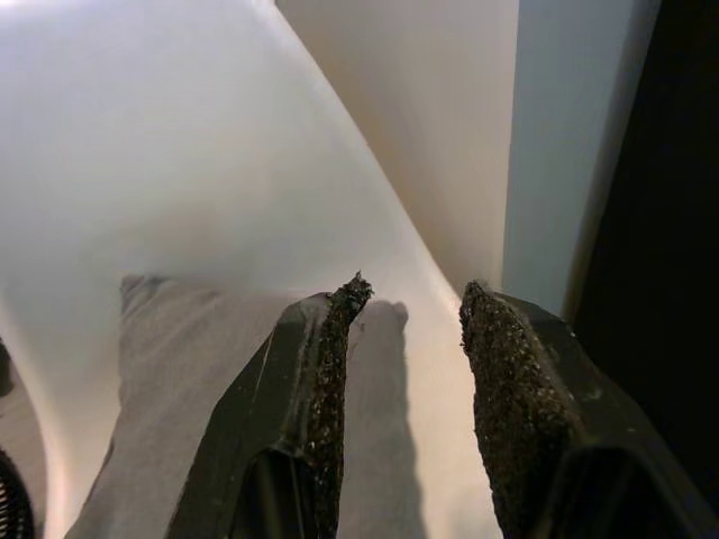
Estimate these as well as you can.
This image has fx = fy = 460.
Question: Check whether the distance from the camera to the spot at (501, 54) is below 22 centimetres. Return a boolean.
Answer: false

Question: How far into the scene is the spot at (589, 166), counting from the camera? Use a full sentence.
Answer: In this image, the depth of the spot at (589, 166) is roughly 45.3 centimetres.

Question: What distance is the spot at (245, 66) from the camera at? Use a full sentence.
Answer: The distance from the camera to the spot at (245, 66) is 37.8 centimetres.

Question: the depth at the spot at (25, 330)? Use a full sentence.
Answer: The spot at (25, 330) appears at a camera distance of 38.4 centimetres.

